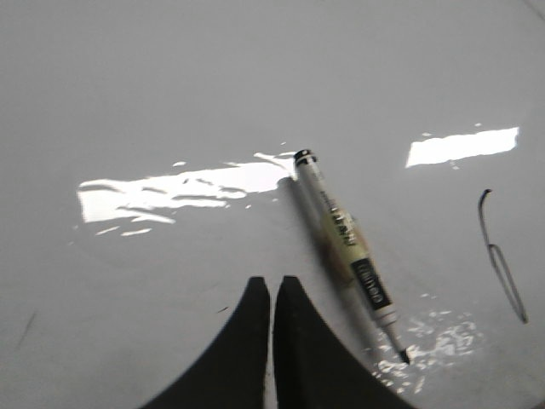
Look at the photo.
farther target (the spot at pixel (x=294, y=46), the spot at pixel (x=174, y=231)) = spot at pixel (x=294, y=46)
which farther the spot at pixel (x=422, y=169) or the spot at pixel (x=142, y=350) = spot at pixel (x=422, y=169)
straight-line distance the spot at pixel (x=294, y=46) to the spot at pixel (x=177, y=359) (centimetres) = 27
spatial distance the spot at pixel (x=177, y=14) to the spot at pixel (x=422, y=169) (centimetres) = 23
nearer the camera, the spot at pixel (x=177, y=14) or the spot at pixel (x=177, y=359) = spot at pixel (x=177, y=359)
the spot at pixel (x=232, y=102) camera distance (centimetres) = 31
